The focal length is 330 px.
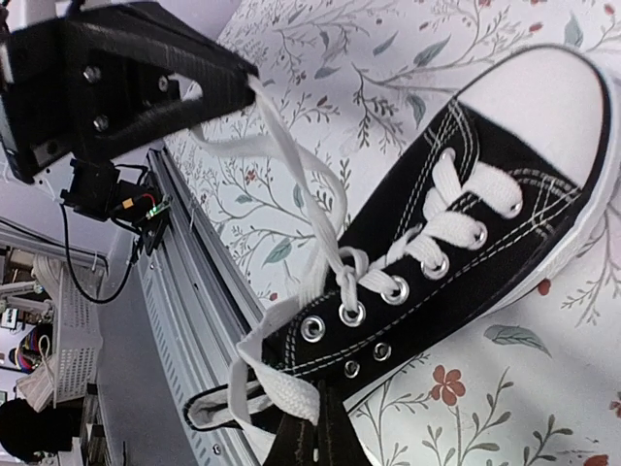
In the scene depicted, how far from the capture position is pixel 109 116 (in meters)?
0.11

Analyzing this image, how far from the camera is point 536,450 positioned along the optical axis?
0.307ft

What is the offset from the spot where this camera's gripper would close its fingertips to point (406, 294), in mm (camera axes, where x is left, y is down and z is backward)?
(-30, -31, -13)

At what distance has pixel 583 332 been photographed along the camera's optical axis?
9.6cm

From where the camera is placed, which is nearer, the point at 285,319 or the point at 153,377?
the point at 285,319

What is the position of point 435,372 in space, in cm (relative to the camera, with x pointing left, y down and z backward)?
(-5.8, 6.6, -13.8)

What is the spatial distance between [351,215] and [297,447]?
0.498 ft

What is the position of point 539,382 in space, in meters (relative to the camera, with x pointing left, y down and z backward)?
(-0.093, 0.062, -0.104)

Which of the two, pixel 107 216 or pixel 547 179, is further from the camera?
pixel 107 216

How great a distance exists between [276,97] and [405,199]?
21.7 cm

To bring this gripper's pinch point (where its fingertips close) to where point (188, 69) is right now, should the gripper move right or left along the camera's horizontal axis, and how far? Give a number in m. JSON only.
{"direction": "left", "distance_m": 0.042}

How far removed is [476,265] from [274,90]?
0.28 m

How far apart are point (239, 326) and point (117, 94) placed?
196 millimetres

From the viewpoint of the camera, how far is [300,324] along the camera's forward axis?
0.397ft

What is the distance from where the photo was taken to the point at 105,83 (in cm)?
10.3

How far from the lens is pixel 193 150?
16.97 inches

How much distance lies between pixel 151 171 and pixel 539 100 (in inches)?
24.17

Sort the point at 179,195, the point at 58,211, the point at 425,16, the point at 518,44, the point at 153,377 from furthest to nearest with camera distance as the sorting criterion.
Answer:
the point at 58,211
the point at 179,195
the point at 153,377
the point at 425,16
the point at 518,44

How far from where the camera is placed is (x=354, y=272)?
0.12 metres

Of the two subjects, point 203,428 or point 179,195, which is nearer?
point 203,428

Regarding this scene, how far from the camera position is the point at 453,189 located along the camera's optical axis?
4.31 inches

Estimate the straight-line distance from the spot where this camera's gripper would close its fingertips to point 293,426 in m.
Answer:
0.03

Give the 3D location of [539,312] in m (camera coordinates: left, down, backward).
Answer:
(-0.095, 0.034, -0.112)

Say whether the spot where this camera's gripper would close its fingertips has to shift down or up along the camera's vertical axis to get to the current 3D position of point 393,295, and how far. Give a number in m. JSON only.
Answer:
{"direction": "up", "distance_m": 0.031}

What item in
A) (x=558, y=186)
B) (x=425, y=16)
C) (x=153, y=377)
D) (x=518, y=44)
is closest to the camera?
(x=558, y=186)

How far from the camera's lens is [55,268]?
2.059 feet

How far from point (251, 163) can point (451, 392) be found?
0.826 feet
